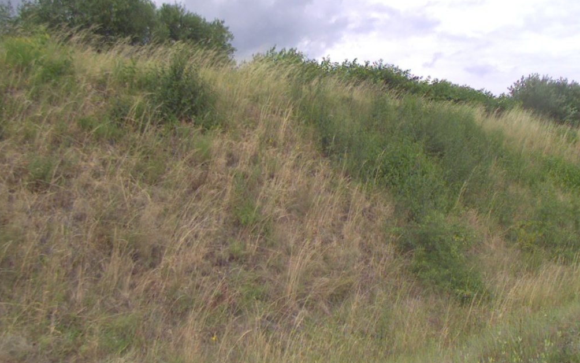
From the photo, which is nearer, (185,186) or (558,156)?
(185,186)

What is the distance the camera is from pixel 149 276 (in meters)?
6.47

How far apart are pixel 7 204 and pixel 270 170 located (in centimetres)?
415

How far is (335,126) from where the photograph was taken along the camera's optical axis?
39.0 ft

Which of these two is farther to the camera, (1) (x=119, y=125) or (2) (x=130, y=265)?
(1) (x=119, y=125)

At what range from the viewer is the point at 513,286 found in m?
8.93

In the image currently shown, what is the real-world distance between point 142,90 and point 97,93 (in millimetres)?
726

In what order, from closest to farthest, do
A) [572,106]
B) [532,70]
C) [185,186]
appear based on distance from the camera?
[185,186], [572,106], [532,70]

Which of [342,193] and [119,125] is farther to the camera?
[342,193]

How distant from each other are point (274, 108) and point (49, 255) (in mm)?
6646

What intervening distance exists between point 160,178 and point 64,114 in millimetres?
1767

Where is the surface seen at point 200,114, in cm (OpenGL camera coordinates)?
(-155, 113, -1008)

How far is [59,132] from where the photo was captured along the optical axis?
317 inches

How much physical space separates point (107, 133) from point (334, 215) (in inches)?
146

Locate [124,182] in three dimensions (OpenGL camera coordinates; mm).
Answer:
(-2197, -22, -7745)

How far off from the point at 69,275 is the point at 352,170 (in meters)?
6.04

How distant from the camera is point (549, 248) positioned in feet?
38.5

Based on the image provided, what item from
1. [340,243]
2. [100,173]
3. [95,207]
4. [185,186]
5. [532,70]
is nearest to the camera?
[95,207]

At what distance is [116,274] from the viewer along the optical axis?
245 inches

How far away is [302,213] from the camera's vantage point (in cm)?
898

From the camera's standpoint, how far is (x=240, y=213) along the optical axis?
8145 millimetres

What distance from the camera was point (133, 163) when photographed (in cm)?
814

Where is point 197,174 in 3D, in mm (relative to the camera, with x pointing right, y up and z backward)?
(-1370, 95, -8621)
